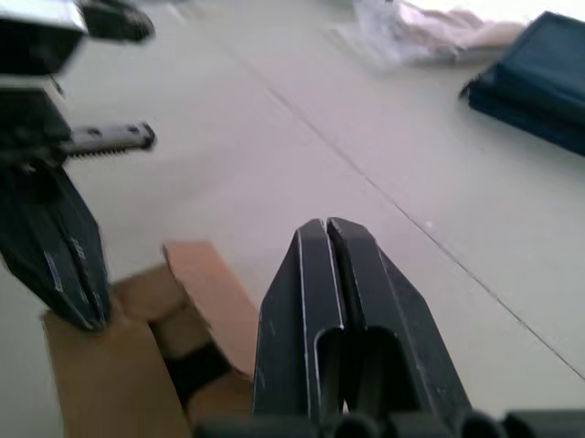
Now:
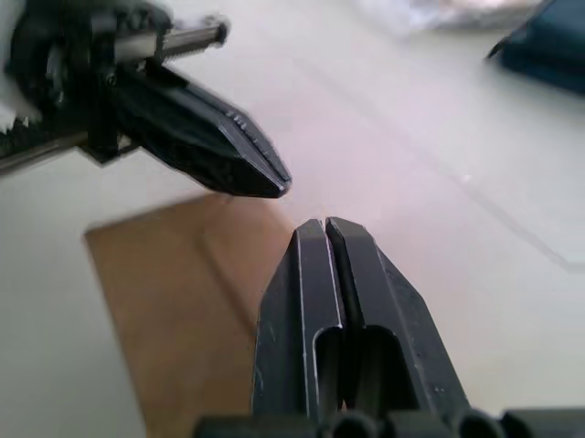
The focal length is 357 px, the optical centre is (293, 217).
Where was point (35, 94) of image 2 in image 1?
out of view
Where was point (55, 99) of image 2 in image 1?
out of view
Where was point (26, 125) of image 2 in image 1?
out of view
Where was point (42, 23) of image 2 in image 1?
out of view
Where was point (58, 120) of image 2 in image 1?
out of view
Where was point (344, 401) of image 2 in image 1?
on the gripper
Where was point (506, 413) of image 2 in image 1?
on the gripper
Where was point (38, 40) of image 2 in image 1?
out of view
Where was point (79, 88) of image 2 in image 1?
out of view
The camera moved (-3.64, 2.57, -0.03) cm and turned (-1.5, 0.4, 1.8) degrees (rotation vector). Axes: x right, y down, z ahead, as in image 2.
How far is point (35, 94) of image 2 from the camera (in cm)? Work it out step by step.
Same point in image 1: out of view, so can't triangulate
Estimated depth ~ 12.6 cm
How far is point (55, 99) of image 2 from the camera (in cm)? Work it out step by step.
Same point in image 1: out of view, so can't triangulate
Estimated depth ~ 12.7 cm
